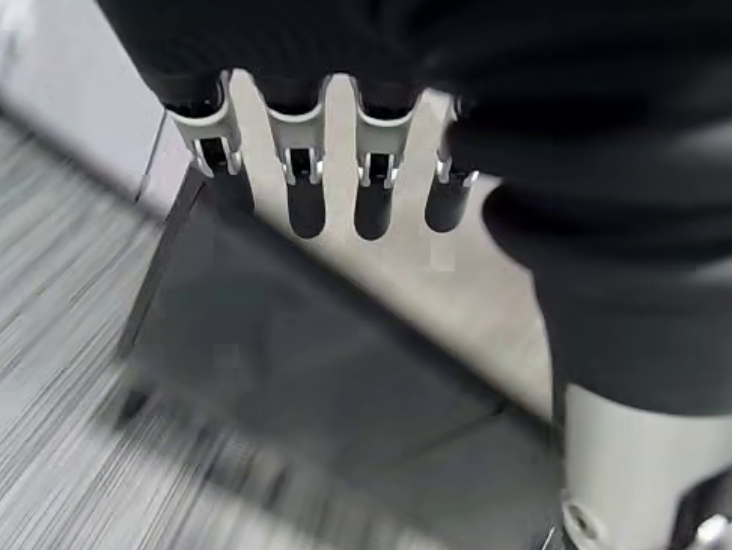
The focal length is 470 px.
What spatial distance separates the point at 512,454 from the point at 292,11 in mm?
653

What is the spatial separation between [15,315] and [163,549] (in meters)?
0.463

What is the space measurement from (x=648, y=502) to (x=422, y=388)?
50.2 cm

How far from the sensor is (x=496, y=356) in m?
0.516

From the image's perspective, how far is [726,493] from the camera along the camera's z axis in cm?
8.5

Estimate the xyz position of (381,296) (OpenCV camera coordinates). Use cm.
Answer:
(1.5, 2.4, 50.0)

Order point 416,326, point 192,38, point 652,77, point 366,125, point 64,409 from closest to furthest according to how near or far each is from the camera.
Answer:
point 652,77
point 192,38
point 366,125
point 416,326
point 64,409

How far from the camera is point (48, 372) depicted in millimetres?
766

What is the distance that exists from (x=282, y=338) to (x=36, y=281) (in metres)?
0.547

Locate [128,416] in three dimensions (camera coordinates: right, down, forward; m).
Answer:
(-0.413, 0.246, 0.789)

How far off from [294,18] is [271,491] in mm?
898

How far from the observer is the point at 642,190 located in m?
0.063

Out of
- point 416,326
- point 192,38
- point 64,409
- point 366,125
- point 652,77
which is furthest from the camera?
point 64,409

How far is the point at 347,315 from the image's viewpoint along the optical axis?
1.747ft

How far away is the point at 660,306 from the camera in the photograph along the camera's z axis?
0.069m

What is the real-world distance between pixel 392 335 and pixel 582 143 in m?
0.479

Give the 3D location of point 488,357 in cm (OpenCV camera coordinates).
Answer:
(13.7, 9.5, 52.0)

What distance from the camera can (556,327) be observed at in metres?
0.084

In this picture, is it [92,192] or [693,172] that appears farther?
[92,192]

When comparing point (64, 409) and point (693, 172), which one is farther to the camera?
point (64, 409)

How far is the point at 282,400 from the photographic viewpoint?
0.683 meters

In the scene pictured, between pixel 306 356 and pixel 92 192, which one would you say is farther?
pixel 92 192

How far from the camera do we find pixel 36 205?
91.6 centimetres
